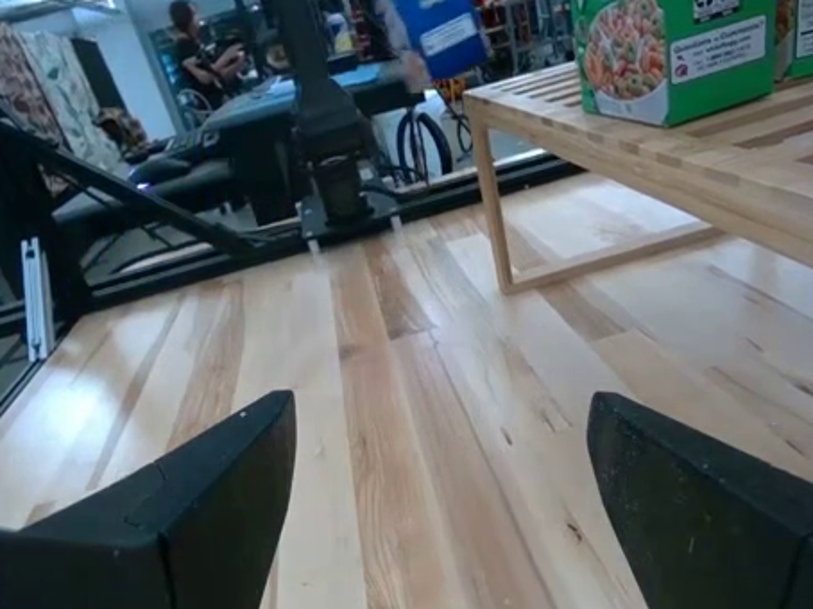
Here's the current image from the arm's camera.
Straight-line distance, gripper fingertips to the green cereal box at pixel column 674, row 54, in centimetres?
17.1
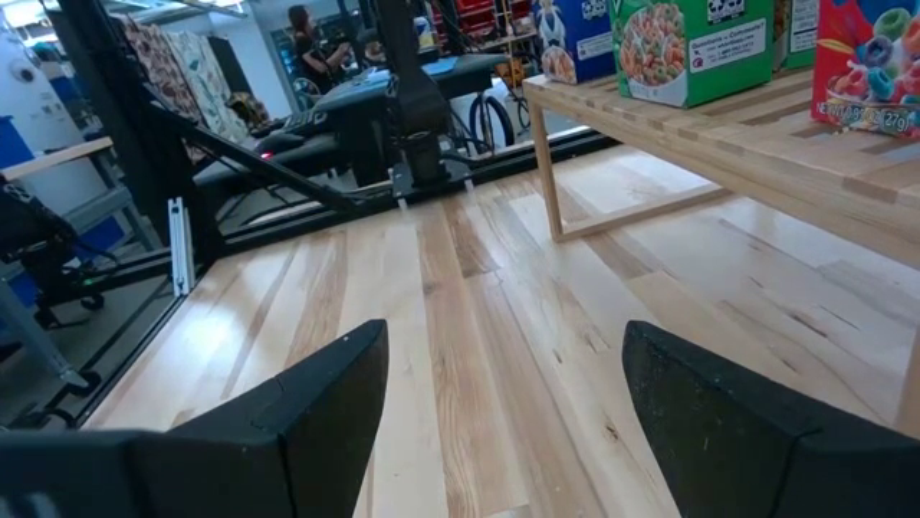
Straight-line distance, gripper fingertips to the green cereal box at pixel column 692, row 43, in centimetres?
17.2
